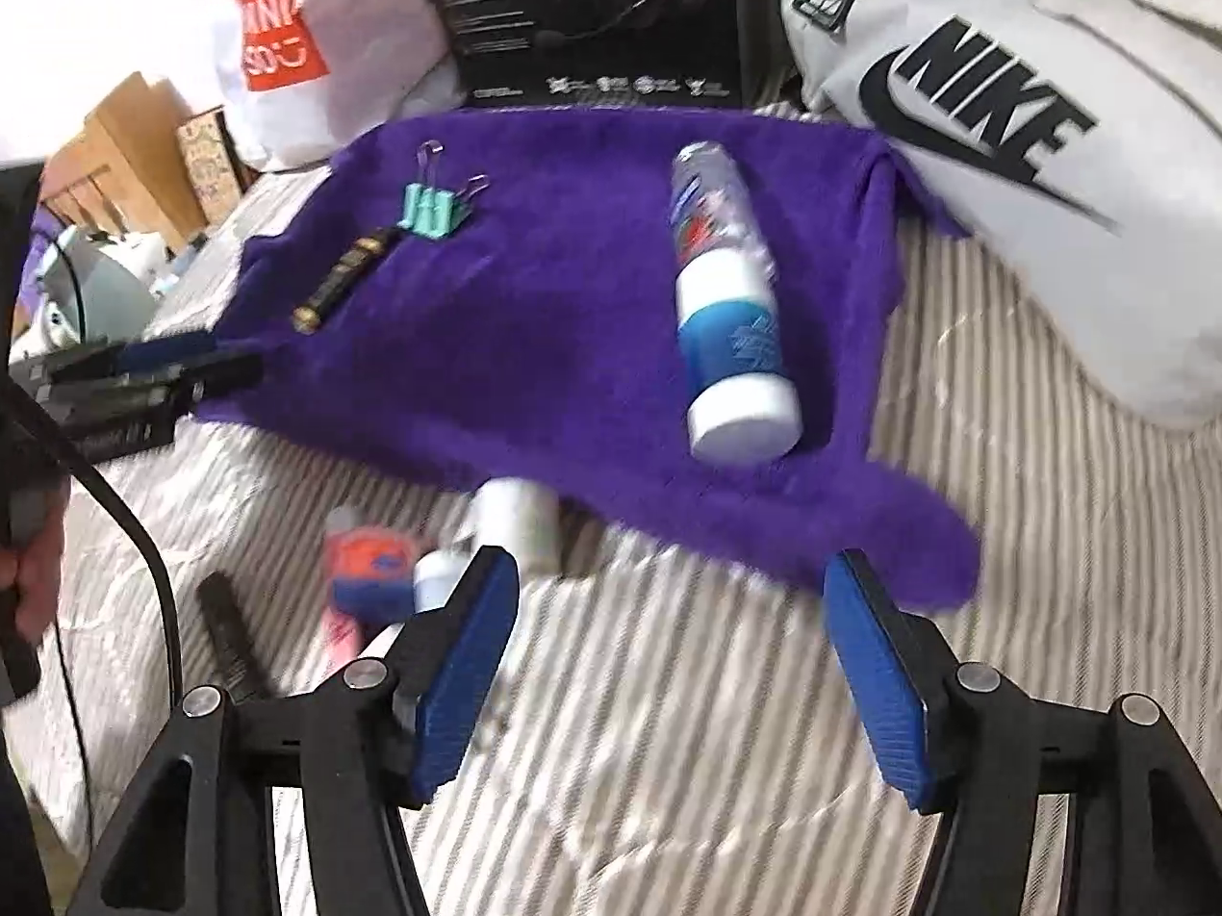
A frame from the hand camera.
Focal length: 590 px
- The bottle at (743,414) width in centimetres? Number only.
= 3.6
